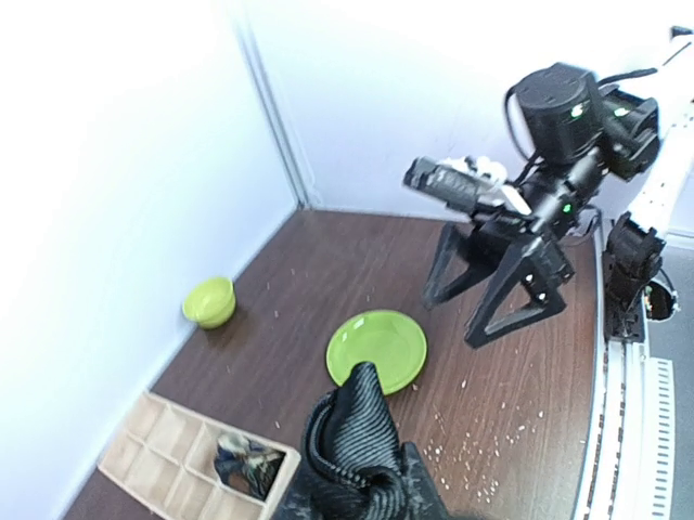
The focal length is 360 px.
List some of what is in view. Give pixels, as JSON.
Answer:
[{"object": "ribbed black tie", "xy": [363, 417]}]

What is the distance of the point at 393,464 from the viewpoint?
82mm

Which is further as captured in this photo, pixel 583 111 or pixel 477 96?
pixel 477 96

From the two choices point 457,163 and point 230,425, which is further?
point 230,425

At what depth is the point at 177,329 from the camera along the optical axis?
0.677 meters

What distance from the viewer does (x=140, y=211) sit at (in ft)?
1.905

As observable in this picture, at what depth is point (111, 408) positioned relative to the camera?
0.543 meters

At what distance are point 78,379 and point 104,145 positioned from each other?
1.325 feet

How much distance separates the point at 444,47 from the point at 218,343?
27.25 inches

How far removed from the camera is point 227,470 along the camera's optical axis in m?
0.372

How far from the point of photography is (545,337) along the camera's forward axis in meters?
0.495

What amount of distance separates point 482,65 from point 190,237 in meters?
0.654

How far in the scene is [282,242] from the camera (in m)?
0.837

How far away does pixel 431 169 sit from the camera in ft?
0.803

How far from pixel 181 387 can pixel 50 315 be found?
10.43 inches

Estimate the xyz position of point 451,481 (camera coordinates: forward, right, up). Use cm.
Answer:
(38.3, 11.6, -25.6)

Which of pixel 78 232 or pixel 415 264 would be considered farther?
pixel 415 264

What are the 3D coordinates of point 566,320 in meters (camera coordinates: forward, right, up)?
(0.505, 0.330, -0.077)
